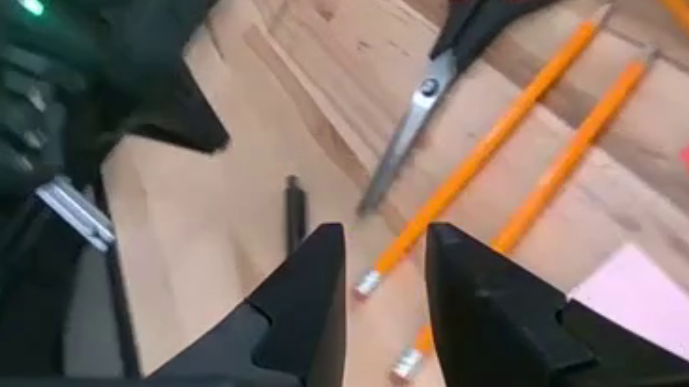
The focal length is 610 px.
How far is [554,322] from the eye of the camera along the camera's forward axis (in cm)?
7.1

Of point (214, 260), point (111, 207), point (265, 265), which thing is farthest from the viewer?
point (111, 207)

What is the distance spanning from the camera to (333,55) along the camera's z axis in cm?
41.5

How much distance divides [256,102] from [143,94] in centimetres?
15.4

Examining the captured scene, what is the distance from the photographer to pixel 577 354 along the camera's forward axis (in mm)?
63

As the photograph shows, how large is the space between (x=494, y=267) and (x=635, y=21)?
0.226 metres

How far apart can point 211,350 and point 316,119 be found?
1.134 ft

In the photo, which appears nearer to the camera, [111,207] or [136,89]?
[136,89]

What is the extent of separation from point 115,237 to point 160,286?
112 mm

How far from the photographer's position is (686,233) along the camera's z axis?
0.225 meters

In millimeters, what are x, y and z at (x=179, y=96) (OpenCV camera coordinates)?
(-91, -54, 332)

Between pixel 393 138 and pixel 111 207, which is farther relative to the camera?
pixel 111 207

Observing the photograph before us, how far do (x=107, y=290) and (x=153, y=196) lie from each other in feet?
0.290

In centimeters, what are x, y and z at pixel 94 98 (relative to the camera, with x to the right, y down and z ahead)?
(-12.0, -4.6, 28.9)

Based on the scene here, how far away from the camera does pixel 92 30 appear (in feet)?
0.936

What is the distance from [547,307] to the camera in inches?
2.93

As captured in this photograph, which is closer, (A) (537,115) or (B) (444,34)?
(A) (537,115)

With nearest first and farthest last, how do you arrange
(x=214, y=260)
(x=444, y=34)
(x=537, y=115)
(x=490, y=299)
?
1. (x=490, y=299)
2. (x=537, y=115)
3. (x=444, y=34)
4. (x=214, y=260)

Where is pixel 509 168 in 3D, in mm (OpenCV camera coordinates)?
(77, -12, 287)

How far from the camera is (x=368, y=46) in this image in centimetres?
39.0

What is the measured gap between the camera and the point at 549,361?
6.2 centimetres

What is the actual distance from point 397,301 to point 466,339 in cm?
22.6

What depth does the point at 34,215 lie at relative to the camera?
67.4 cm
